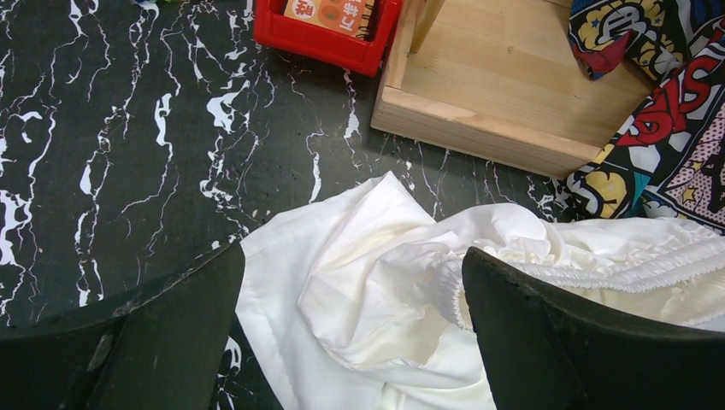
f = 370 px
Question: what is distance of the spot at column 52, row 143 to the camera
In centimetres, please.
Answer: Approx. 32 cm.

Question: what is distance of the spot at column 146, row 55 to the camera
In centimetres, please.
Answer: Approx. 35 cm.

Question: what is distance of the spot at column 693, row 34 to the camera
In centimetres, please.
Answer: Approx. 40 cm.

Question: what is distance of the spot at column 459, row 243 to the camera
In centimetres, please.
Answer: Approx. 28 cm.

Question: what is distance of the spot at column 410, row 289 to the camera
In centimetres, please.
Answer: Approx. 26 cm.

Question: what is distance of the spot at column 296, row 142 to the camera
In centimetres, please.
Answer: Approx. 35 cm.

